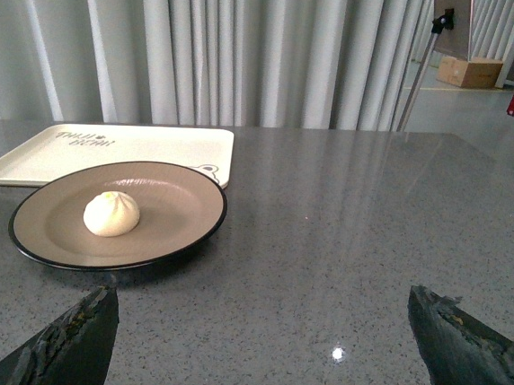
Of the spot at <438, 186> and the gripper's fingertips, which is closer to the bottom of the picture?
the gripper's fingertips
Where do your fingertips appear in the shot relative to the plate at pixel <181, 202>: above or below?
below
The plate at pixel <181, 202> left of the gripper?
yes
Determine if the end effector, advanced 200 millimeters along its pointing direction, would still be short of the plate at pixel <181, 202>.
yes
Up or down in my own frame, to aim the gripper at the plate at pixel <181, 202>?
down
